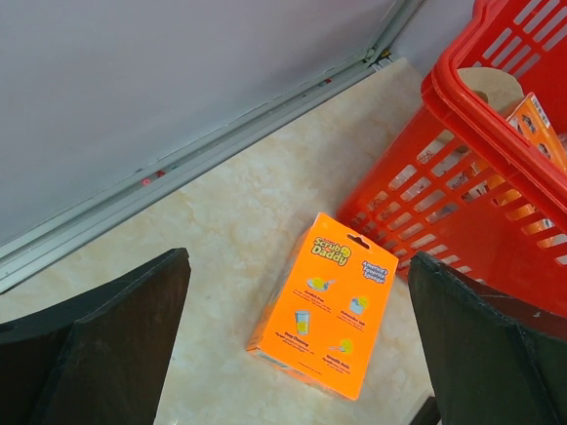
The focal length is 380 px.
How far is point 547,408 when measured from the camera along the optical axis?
0.204ft

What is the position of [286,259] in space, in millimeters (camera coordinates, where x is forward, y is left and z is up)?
(407, -3, -50)

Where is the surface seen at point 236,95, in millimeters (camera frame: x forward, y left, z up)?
(460, 56, 142)

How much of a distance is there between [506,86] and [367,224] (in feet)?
0.747

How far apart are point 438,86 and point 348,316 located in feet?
0.725

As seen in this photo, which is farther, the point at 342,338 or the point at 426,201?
the point at 342,338

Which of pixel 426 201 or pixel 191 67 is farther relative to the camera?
pixel 191 67

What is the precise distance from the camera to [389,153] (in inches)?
12.18

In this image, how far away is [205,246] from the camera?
384 millimetres

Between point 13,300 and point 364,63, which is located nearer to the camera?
point 13,300

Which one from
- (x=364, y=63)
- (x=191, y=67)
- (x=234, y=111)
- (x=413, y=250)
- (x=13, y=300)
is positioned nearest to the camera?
(x=13, y=300)

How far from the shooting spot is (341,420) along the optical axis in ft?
1.187

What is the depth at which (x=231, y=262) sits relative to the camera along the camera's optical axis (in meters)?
0.386

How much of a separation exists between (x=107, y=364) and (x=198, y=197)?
1.041ft

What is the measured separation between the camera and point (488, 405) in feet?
0.271

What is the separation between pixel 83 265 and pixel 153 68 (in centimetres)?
18.2

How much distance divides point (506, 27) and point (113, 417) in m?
0.531

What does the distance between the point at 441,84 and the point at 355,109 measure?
0.312 meters

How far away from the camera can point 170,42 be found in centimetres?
30.9

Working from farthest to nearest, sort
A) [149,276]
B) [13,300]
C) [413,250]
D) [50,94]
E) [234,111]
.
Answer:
[234,111] > [413,250] > [13,300] > [50,94] > [149,276]

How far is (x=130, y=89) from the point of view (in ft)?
1.051

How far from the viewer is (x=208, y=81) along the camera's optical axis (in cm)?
39.5

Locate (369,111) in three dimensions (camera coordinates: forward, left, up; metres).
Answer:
(0.538, -0.122, 0.144)
